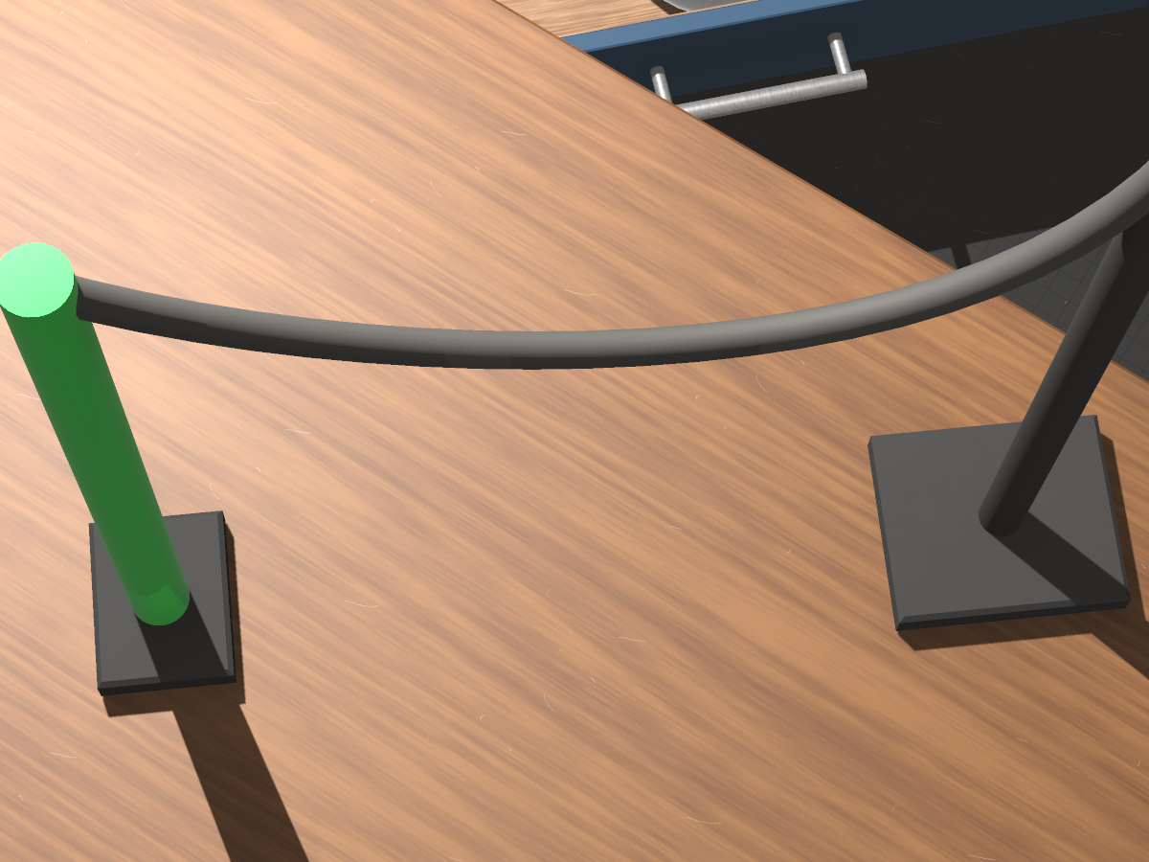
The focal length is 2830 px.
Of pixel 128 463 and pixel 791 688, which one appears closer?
pixel 128 463

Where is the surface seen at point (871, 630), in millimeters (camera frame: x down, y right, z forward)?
(78, 116, 1107)

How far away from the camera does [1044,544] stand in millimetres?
1105

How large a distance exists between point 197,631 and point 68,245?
17.9 cm

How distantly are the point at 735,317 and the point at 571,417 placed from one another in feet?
0.26

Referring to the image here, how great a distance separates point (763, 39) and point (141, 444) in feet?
1.95

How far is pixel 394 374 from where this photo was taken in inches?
44.86

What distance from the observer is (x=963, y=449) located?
1118 millimetres

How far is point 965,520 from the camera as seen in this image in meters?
1.11

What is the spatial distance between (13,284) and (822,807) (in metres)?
0.42

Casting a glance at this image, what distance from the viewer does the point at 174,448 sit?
3.696ft

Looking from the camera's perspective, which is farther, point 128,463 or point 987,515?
point 987,515

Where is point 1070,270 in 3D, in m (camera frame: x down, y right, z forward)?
(-0.104, 0.323, 1.843)

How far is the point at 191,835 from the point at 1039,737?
328mm

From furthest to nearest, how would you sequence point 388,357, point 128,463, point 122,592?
point 122,592
point 128,463
point 388,357

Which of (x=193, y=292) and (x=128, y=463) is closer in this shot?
(x=128, y=463)

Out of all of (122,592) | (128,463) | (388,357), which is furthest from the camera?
(122,592)

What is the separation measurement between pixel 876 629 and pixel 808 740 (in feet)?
0.17

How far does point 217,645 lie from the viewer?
1084mm

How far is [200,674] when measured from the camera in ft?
3.54

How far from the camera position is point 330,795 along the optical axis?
108.0 cm

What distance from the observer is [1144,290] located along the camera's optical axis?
877 millimetres

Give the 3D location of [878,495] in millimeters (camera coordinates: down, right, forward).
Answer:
(25, 120, 1116)
